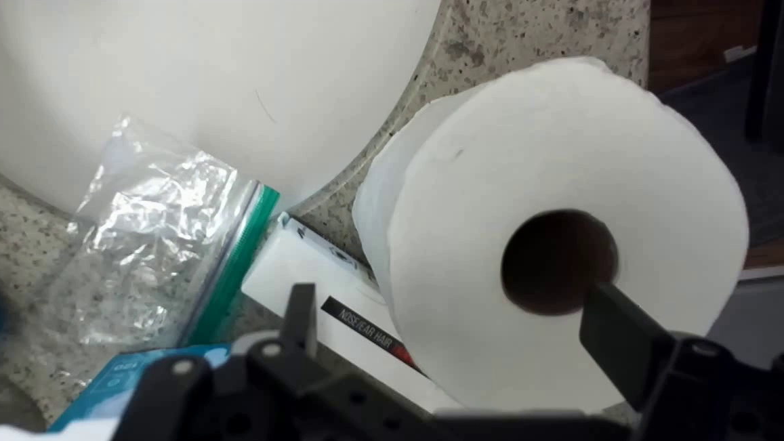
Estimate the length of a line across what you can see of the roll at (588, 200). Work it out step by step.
True size ~ 12.6 cm
Edge pixels: (407, 345), (687, 122)
Size in pixels = sqrt((687 - 407)**2 + (345 - 122)**2) = 358 px
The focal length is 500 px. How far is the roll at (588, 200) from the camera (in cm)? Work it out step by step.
Depth = focal length * true size / size in pixels = 500 * 12.6 / 358 = 17.6 cm
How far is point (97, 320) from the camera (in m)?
0.298
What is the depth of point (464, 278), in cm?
18.2
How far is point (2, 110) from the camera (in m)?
0.312
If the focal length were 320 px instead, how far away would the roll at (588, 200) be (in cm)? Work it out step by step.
Depth = focal length * true size / size in pixels = 320 * 12.6 / 358 = 11.3 cm
